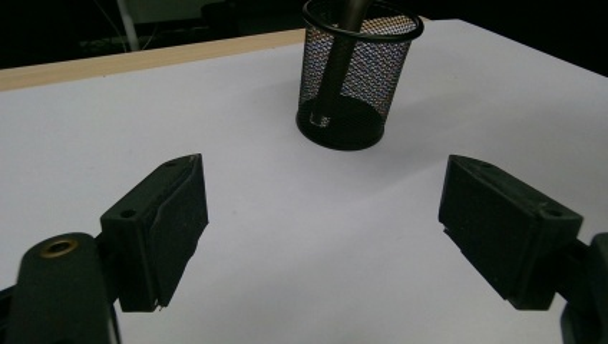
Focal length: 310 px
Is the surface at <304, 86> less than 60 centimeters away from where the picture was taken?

yep

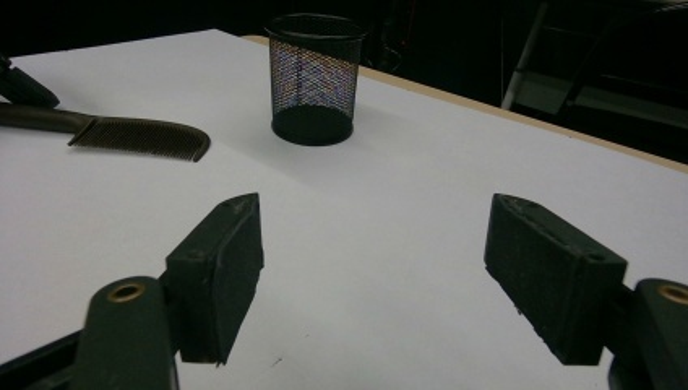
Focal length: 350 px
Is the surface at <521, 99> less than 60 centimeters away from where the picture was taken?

nope

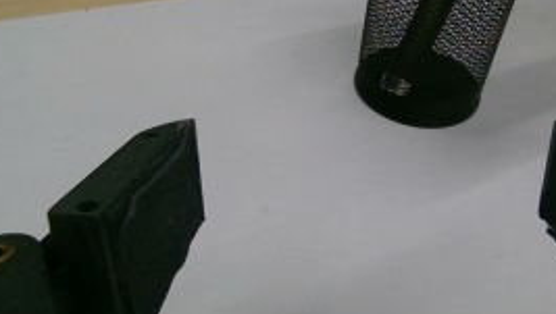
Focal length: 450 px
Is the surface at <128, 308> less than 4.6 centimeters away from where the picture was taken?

nope

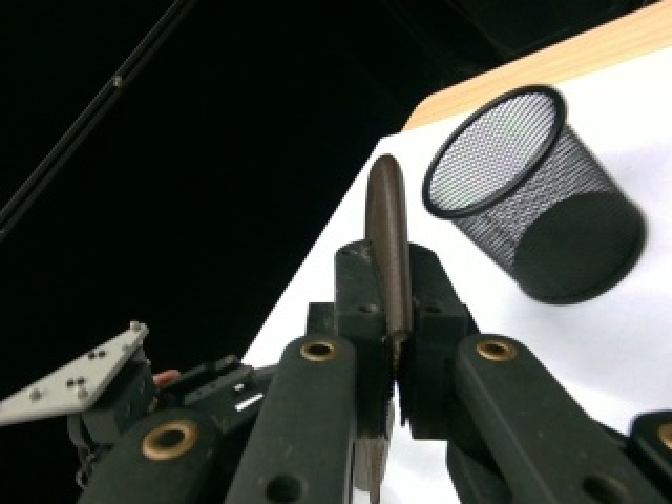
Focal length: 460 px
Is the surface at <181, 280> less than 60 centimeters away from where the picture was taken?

nope

